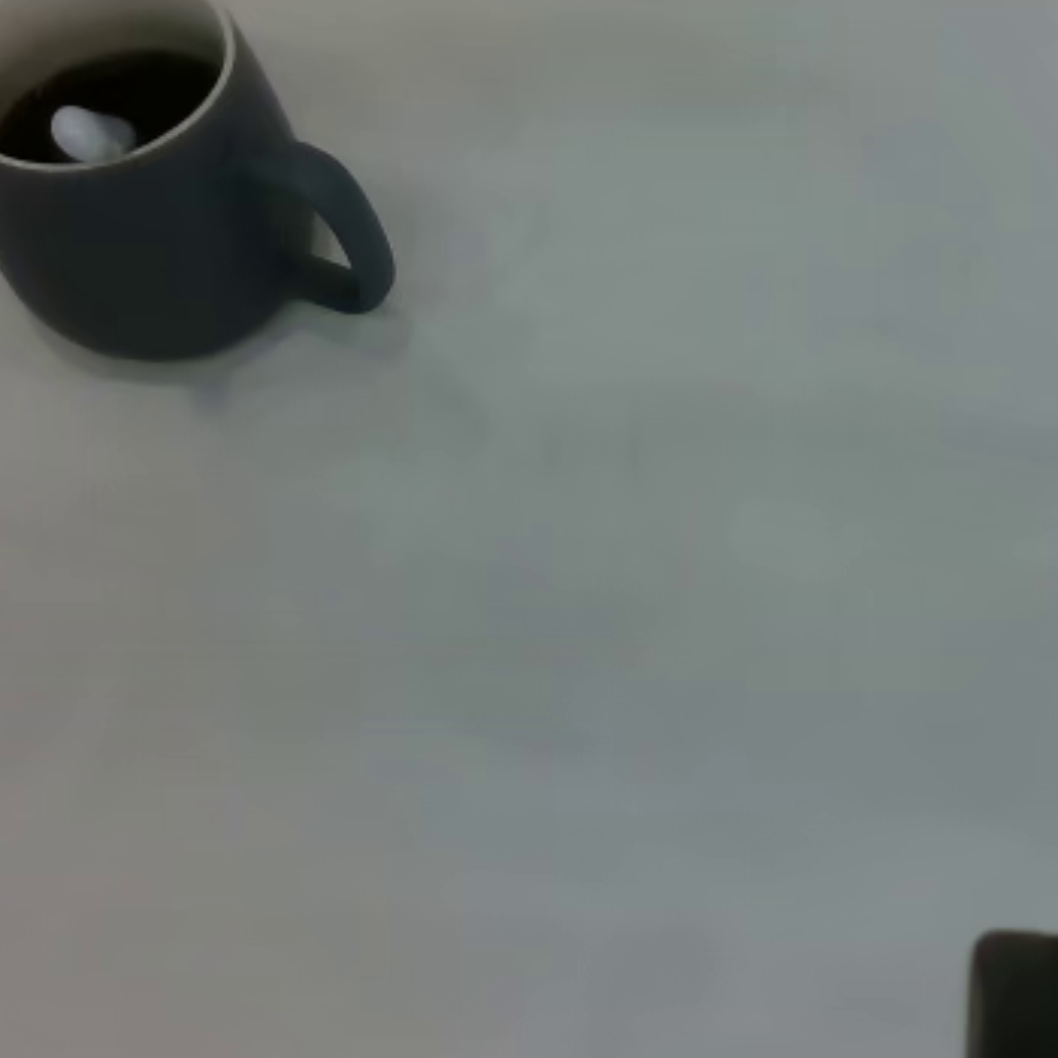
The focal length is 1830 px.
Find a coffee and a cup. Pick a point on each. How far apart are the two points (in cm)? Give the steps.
Coffee: at (152, 89), depth ≈ 54.5 cm
Cup: at (164, 252), depth ≈ 52.5 cm
Gap in the image plane ≈ 5.2 cm
Depth gap = 54.5 − 52.5 = 2.0 cm
Total distance = √(gap in the image plane² + depth gap²) = √(5.2² + 2.0²) = 5.6 cm
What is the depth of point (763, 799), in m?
0.495
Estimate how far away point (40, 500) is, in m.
0.541
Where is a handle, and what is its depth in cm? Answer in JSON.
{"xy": [300, 170], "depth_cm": 52.3}
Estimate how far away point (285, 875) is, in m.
0.484
